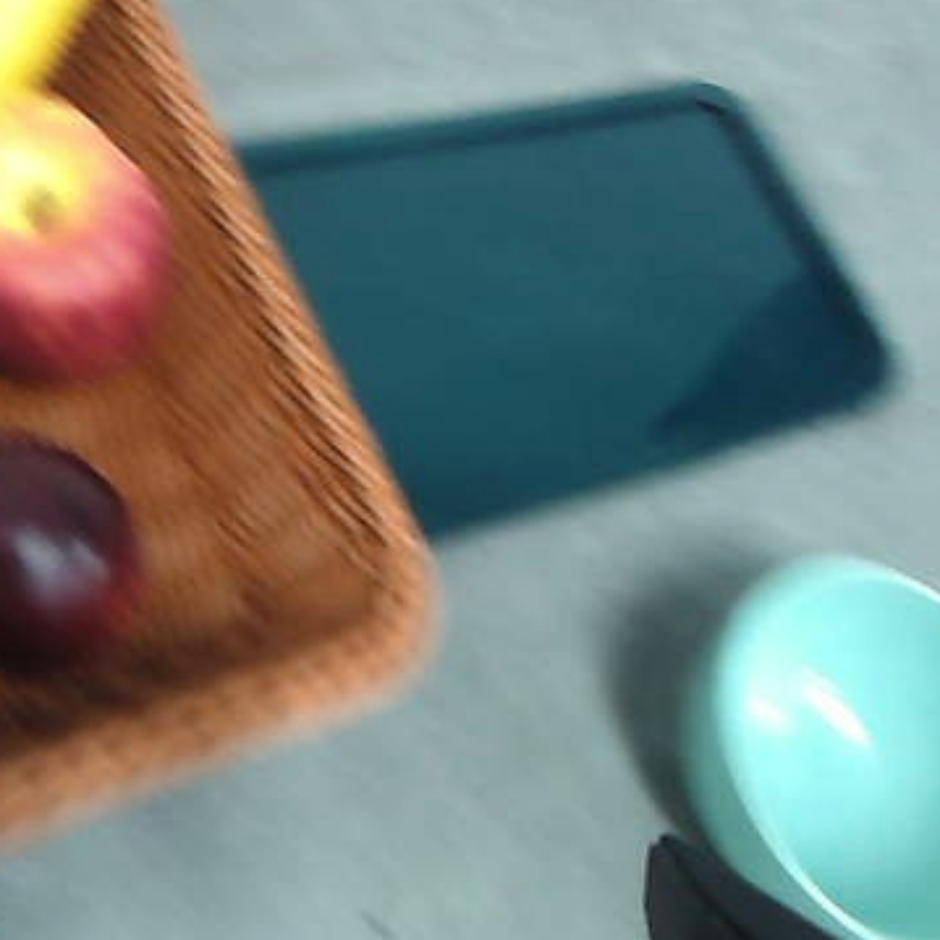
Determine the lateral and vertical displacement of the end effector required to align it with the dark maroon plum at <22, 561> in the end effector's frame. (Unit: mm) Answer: left: 73 millimetres and down: 23 millimetres
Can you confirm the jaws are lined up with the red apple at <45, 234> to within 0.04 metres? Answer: no
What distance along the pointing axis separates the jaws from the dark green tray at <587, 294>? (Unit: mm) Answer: 371 millimetres
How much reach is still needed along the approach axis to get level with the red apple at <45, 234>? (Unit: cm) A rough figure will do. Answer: 22 centimetres
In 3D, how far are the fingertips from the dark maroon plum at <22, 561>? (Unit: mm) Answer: 184 millimetres
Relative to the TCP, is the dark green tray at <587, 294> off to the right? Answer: yes
